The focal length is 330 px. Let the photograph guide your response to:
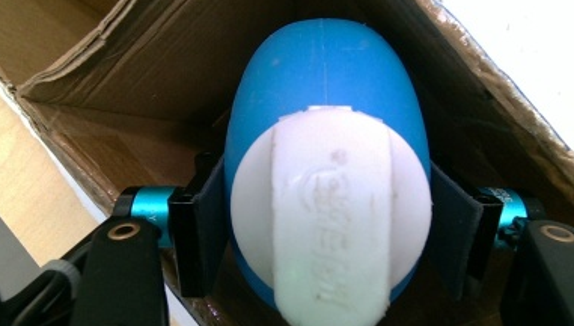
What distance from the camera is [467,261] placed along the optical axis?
0.077m

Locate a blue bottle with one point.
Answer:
(326,79)

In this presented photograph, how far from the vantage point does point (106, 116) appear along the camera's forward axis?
0.119m

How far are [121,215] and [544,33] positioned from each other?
281 mm

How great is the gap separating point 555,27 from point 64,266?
301 mm

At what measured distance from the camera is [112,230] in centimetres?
7.0

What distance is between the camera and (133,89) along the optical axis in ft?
0.400

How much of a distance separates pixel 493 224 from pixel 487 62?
3.9 cm

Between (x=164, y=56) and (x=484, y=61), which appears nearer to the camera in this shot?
(x=484, y=61)

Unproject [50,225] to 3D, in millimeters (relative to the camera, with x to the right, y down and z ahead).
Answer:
(-214, 57, 296)

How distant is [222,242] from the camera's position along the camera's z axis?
9.2 centimetres

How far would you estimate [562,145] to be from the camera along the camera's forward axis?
75 mm

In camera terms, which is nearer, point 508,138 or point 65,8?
point 508,138

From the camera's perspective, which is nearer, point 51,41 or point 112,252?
point 112,252

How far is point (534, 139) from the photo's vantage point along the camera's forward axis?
0.260 ft

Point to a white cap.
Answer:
(332, 215)

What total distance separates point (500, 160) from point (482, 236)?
30 mm

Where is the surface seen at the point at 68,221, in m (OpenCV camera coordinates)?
(-0.196, 0.052, 0.294)

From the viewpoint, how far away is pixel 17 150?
29.7cm
